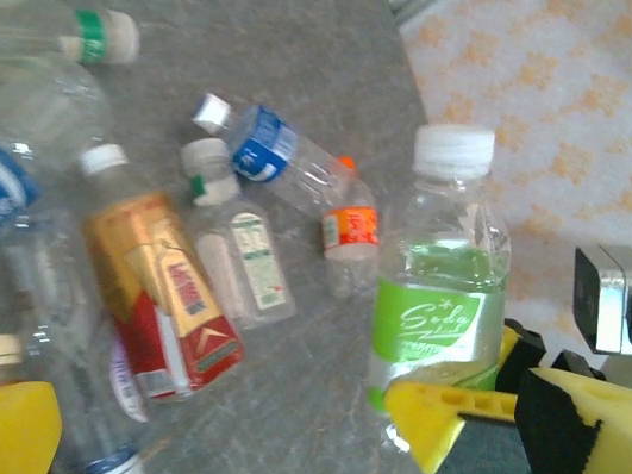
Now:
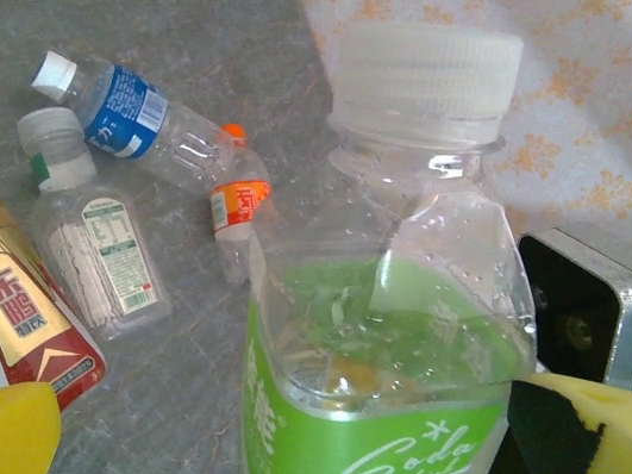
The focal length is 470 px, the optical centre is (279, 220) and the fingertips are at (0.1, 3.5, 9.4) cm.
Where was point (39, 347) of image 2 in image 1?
[200, 325]
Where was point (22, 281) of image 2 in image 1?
[191, 273]
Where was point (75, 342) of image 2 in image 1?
[225, 326]
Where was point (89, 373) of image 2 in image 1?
[234, 353]
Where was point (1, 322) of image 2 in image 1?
[177, 302]
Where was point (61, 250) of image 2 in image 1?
[208, 254]
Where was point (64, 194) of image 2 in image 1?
[213, 208]
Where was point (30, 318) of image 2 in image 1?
[196, 302]
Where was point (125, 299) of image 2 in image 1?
[260, 297]
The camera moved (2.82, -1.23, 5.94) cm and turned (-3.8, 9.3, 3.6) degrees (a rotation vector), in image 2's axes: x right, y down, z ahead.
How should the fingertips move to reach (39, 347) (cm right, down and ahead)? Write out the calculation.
Same point in image 1: (200, 325)
Lens distortion: small
Without the rotation = (200, 325) rotated by (3.8, -9.3, -3.6) degrees = (126, 304)
Disparity in x = 126 − 39 = 87 px
Pixels from centre = 126 − 279 = -153 px
Depth = (focal length × move right − pixels from centre × move ahead) / disparity = (470 × 2.82 − (-153) × 5.94) / 87 = (1325.4 − (-908.82)) / 87 = 2234.22 / 87 = 25.7 cm
Right of the camera ≈ -13.3 cm
Down from the camera ≈ 7.0 cm
From the fingertips = (right, down, depth) − fingertips = (-13.3, 7.0, 25.7) − (0.1, 3.5, 9.4) = (-13.4, 3.5, 16.3) cm
Would the fingertips close on that exact spot? no
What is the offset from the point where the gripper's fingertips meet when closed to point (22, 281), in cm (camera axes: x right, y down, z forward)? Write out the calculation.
Same point in image 1: (191, 273)
Lens distortion: small
Without the rotation = (191, 273) rotated by (3.8, -9.3, -3.6) degrees = (112, 251)
Disparity in x = 112 − 22 = 90 px
Pixels from centre = 112 − 279 = -167 px
Depth = (focal length × move right − pixels from centre × move ahead) / disparity = (470 × 2.82 − (-167) × 5.94) / 90 = (1325.4 − (-991.98)) / 90 = 2317.38 / 90 = 25.7 cm
Right of the camera ≈ -14.2 cm
Down from the camera ≈ 3.4 cm
From the fingertips = (right, down, depth) − fingertips = (-14.2, 3.4, 25.7) − (0.1, 3.5, 9.4) = (-14.3, -0.1, 16.3) cm
Would the fingertips close on that exact spot? no
